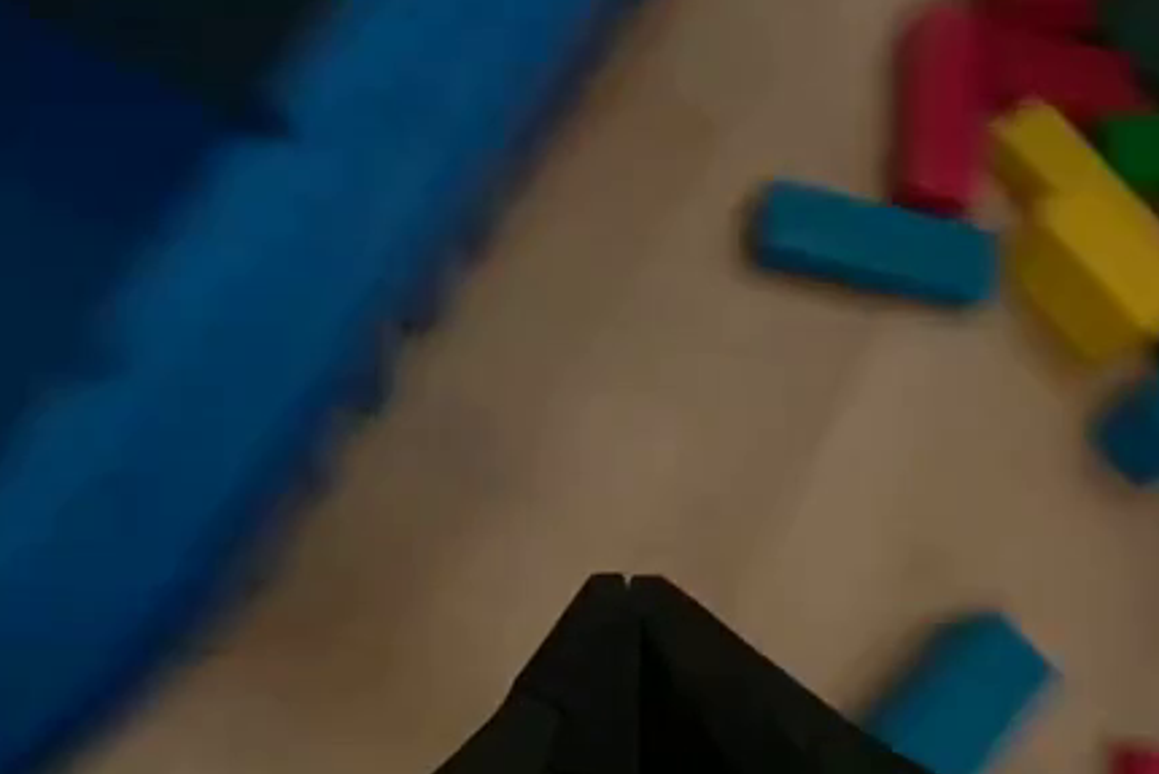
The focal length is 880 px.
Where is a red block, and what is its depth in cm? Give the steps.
Pixel: (939, 128)
Opposite edges: (898, 110), (985, 110)
Size in pixels = 985 − 898 = 87 px
Real size ≈ 3.1 cm
Depth = focal length × real size / size in pixels = 880 × 3.1 / 87 = 31.4 cm
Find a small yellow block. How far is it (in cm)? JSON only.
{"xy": [1101, 281], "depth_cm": 31.1}
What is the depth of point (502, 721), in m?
0.069
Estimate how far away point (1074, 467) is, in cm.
32.4
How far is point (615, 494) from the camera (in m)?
0.295
